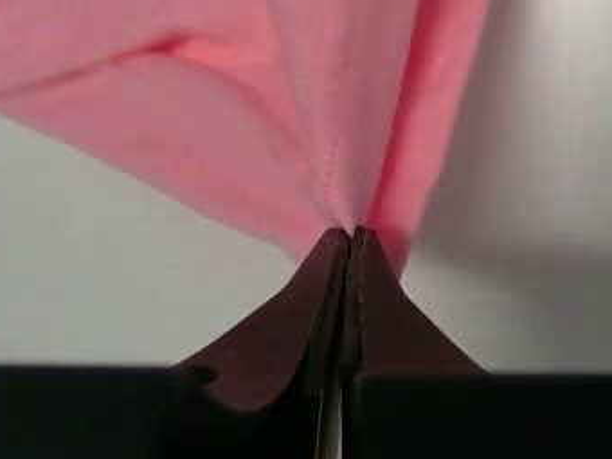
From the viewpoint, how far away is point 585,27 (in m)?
0.18

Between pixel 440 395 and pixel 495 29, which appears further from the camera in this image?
pixel 495 29

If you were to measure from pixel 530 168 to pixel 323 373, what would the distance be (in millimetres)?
141

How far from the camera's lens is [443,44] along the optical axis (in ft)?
0.57

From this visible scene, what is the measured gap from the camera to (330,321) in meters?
0.10

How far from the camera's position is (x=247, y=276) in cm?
25.1

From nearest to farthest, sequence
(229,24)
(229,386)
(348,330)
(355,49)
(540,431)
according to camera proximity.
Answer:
(540,431) < (229,386) < (348,330) < (355,49) < (229,24)

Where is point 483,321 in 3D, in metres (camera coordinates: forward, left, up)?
(0.217, -0.055, -0.028)

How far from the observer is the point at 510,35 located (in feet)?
0.63

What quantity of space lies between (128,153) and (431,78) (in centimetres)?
11.8

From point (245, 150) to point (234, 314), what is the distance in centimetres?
6.6

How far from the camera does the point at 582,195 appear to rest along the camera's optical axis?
0.20 metres

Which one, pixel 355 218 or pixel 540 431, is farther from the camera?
pixel 355 218

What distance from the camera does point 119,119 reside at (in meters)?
0.24

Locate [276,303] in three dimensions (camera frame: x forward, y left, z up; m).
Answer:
(0.103, 0.004, -0.010)

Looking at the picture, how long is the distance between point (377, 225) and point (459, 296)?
5.1cm

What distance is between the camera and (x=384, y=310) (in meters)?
0.10

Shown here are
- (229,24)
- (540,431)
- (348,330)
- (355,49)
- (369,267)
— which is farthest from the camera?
(229,24)

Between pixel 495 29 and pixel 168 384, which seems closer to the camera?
pixel 168 384

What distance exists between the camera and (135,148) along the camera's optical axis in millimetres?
246

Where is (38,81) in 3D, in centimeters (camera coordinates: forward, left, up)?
(25.7, 9.4, 5.3)

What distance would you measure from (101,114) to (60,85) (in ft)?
0.07
